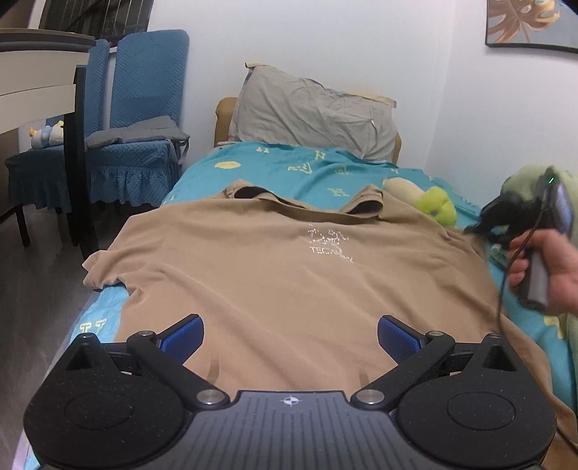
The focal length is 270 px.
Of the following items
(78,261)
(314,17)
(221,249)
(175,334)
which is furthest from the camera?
(314,17)

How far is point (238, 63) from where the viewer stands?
41.76 inches

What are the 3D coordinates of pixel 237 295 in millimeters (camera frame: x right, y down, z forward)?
(-48, 57, 251)

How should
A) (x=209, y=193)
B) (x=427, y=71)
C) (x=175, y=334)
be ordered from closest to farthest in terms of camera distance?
(x=175, y=334)
(x=209, y=193)
(x=427, y=71)

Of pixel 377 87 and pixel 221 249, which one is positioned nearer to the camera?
pixel 221 249

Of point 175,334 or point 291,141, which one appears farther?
point 291,141

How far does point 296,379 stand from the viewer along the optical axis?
7.06 inches

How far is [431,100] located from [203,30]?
119.8cm

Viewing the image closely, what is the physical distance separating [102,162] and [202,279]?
82.8cm

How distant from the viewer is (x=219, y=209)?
1.263 feet

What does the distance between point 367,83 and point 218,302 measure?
4.191 ft

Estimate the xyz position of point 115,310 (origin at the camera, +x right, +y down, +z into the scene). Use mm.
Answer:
(-176, 73, 227)

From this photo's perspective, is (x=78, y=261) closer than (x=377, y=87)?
Yes

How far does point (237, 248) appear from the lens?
0.33 meters

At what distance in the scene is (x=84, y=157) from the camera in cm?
57.3

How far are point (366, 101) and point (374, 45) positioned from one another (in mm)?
339

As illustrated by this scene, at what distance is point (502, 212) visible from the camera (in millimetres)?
300

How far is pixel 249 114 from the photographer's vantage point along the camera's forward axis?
988 millimetres

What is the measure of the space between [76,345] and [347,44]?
1.40 meters

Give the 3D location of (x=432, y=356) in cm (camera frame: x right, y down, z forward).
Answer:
(4.8, 3.9, 7.5)

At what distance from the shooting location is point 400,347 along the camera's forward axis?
0.352 ft

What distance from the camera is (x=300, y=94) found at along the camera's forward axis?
38.98 inches

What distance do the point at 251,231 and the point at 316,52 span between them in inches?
43.96
